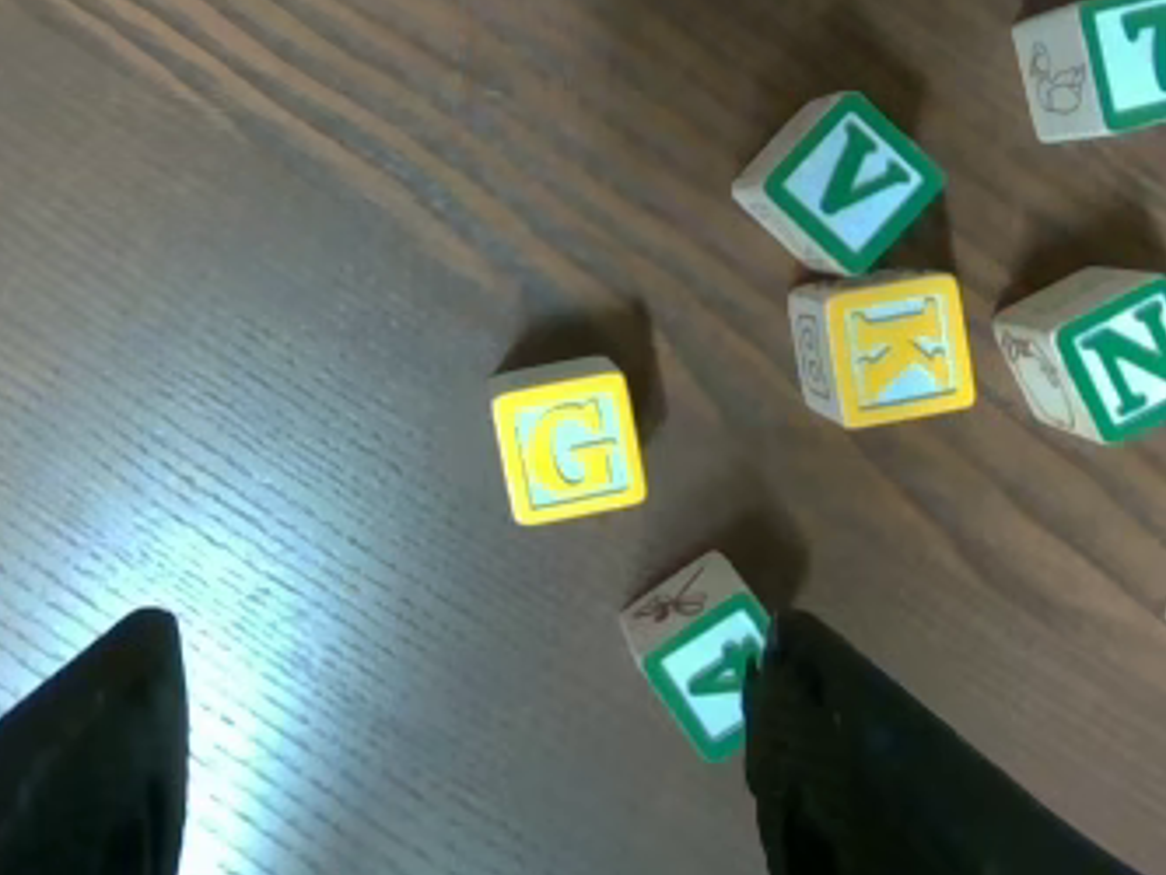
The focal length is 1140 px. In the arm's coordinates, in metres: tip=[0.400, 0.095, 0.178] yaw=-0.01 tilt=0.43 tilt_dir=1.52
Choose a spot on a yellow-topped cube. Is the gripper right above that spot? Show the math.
Yellow-topped cube: at (565, 418)
Spot straight below the gripper: (439, 393)
Error right in the image ≈ 0.028 m
Error up in the image ≈ -0.001 m
Image right, in the arm's axes = (cos(yaw), sin(yaw)) = (cos(-0.01), sin(-0.01)) = (1.000, -0.010)
Image up, in the arm's axes = (-sin(yaw), cos(yaw)) = (0.010, 1.000)
Move = error right × image right + error up × image up = 0.028 × (1.000, -0.010) + (-0.001) × (0.010, 1.000) = (0.028, -0.001) m
New position = tip + move = (0.400, 0.095) + (0.028, -0.001) = (0.428, 0.094) m
Length of the move = √(0.028² + (-0.001)²) = 0.028 m
Lined up (within 0.02 m)? 0.028 ≥ 0.02, so no
